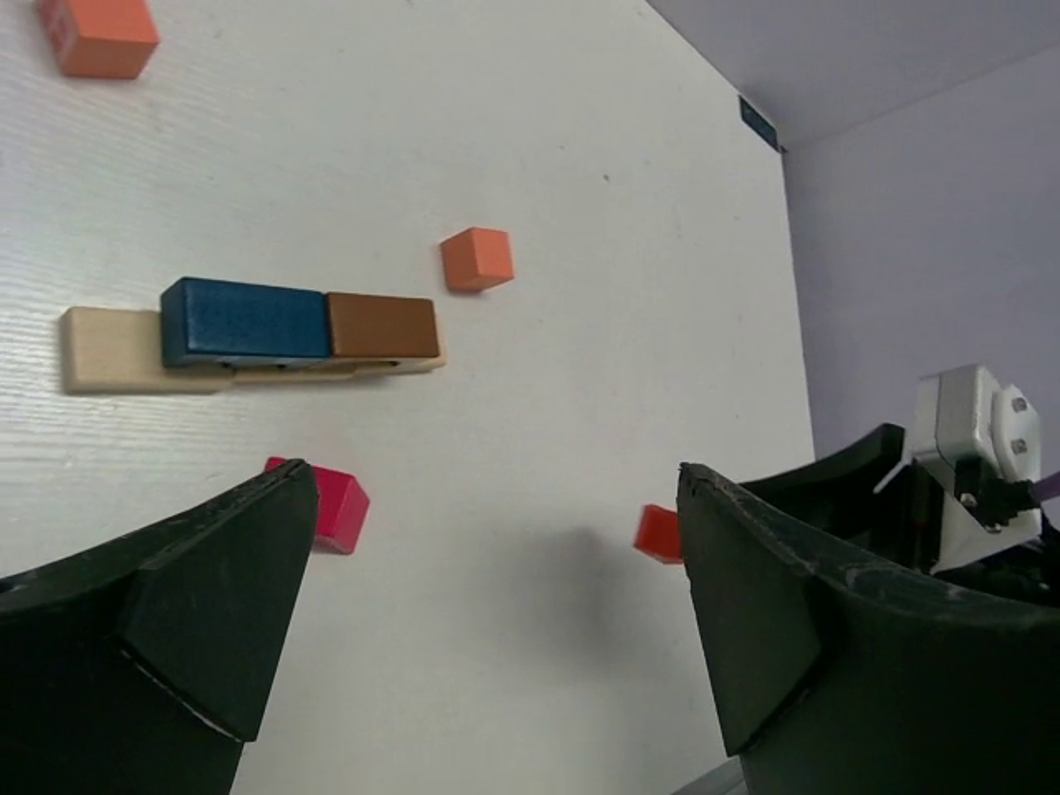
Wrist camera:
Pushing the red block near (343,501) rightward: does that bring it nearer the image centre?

yes

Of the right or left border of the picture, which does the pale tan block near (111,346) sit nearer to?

left

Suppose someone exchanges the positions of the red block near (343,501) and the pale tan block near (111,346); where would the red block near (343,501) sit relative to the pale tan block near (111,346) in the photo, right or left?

left

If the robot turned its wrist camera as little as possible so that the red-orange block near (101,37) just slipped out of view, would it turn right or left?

right

